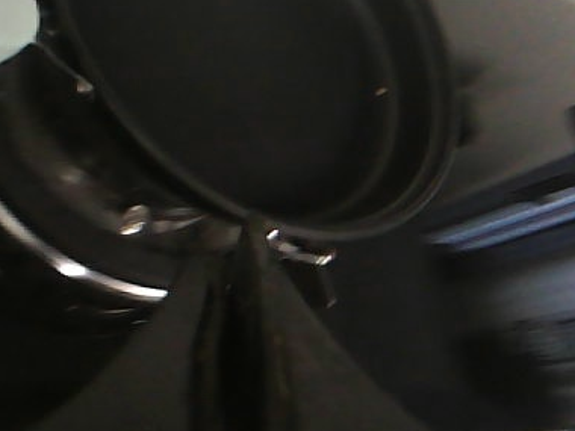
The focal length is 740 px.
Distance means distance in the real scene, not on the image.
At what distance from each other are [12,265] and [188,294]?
6.48 inches

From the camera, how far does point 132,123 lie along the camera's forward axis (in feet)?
0.636

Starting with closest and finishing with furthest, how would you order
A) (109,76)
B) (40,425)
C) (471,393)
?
(40,425)
(109,76)
(471,393)

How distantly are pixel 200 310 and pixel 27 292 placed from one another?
0.169m

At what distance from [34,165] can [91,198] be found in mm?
23

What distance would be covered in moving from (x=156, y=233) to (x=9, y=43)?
4.84 inches

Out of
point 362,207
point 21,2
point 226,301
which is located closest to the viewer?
point 226,301

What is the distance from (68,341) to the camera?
255 millimetres

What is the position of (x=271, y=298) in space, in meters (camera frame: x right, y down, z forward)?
(-0.002, 0.011, 0.102)

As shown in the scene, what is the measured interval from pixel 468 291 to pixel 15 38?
0.280m

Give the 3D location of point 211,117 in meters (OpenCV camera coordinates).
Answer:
(-0.025, -0.032, 0.242)

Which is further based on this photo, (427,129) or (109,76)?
(427,129)

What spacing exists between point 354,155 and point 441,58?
0.054 metres

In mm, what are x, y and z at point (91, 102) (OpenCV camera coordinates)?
(-54, -31, 199)

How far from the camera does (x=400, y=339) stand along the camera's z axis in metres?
0.348

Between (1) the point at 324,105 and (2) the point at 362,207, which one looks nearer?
(2) the point at 362,207

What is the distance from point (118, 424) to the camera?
0.233 feet

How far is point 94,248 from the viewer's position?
258mm

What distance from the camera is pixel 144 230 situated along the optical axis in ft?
0.890

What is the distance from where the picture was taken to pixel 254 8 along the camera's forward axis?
0.905 ft

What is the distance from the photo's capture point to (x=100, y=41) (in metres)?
0.221

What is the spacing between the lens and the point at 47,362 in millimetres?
248

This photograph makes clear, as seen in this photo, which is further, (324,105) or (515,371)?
(515,371)
